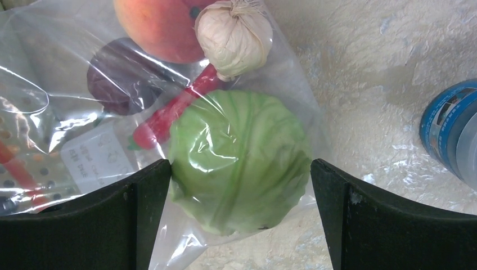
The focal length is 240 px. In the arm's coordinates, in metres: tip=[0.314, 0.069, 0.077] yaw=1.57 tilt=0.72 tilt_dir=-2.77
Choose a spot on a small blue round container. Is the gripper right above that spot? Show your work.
Small blue round container: pixel (451, 109)
Spot straight below the gripper: (240, 164)
Error right in the picture ≈ 0.118 m
Error up in the picture ≈ 0.033 m
Picture right, in the arm's axes = (cos(yaw), sin(yaw)) = (cos(1.57), sin(1.57)) = (0.001, 1.000)
Picture up, in the arm's axes = (-sin(yaw), cos(yaw)) = (-1.000, 0.001)
Move = error right * picture right + error up * picture up = 0.118 * (0.001, 1.000) + 0.033 * (-1.000, 0.001) = (-0.033, 0.118) m
New position = tip + move = (0.314, 0.069) + (-0.033, 0.118) = (0.281, 0.187) m
Length of the move = sqrt((-0.033)^2 + 0.118^2) = 0.123 m
Lined up (within 0.02 m)? 0.123 >= 0.02, so no
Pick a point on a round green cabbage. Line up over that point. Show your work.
Round green cabbage: pixel (241, 148)
Spot straight below the gripper: (240, 164)
Error right in the picture ≈ 0.005 m
Error up in the picture ≈ 0.014 m
Picture right, in the arm's axes = (cos(yaw), sin(yaw)) = (cos(1.57), sin(1.57)) = (0.001, 1.000)
Picture up, in the arm's axes = (-sin(yaw), cos(yaw)) = (-1.000, 0.001)
Move = error right * picture right + error up * picture up = 0.005 * (0.001, 1.000) + 0.014 * (-1.000, 0.001) = (-0.014, 0.005) m
New position = tip + move = (0.314, 0.069) + (-0.014, 0.005) = (0.300, 0.074) m
Length of the move = sqrt((-0.014)^2 + 0.005^2) = 0.015 m
Lined up before the move (within 0.02 m)? 0.015 < 0.02, so yes
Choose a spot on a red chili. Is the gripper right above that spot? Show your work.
Red chili: pixel (151, 134)
Spot straight below the gripper: (240, 164)
Error right in the picture ≈ -0.097 m
Error up in the picture ≈ 0.004 m
Picture right, in the arm's axes = (cos(yaw), sin(yaw)) = (cos(1.57), sin(1.57)) = (0.001, 1.000)
Picture up, in the arm's axes = (-sin(yaw), cos(yaw)) = (-1.000, 0.001)
Move = error right * picture right + error up * picture up = -0.097 * (0.001, 1.000) + 0.004 * (-1.000, 0.001) = (-0.004, -0.097) m
New position = tip + move = (0.314, 0.069) + (-0.004, -0.097) = (0.310, -0.028) m
Length of the move = sqrt((-0.004)^2 + (-0.097)^2) = 0.097 m
Lined up (within 0.02 m)? 0.097 >= 0.02, so no
